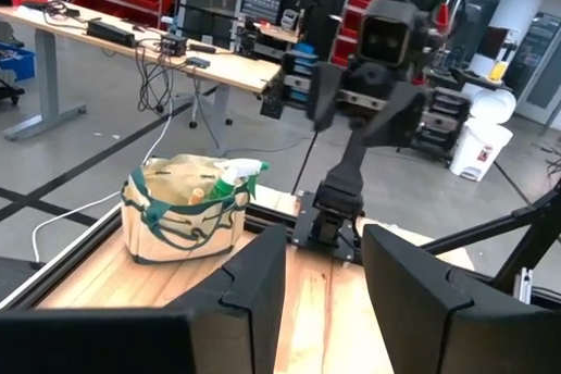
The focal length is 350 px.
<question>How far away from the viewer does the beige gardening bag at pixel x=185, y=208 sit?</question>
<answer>50 cm</answer>
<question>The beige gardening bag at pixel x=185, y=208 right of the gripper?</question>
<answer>No</answer>
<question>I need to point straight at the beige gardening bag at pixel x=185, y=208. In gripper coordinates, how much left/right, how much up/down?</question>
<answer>Left 17 cm, down 15 cm</answer>
